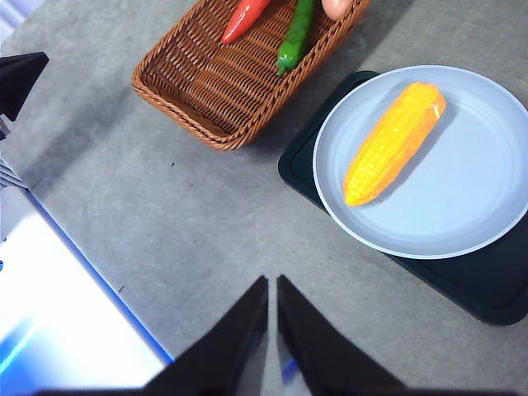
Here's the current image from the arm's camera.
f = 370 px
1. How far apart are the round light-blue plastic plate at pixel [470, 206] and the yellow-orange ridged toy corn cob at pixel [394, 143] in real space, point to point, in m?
0.089m
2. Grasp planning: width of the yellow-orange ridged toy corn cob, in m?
0.042m
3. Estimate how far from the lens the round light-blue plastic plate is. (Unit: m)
0.336m
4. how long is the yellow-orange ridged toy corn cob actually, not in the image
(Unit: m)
0.135m
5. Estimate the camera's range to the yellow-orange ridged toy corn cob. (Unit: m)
0.337m
